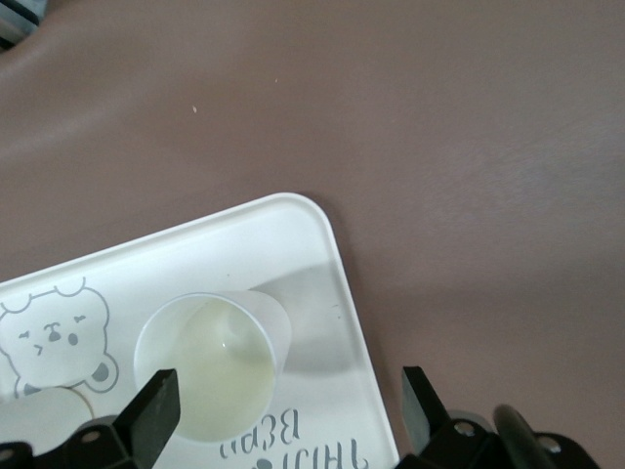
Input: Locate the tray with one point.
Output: [244, 245]
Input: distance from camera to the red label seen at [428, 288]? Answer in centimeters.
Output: No red label in this image.
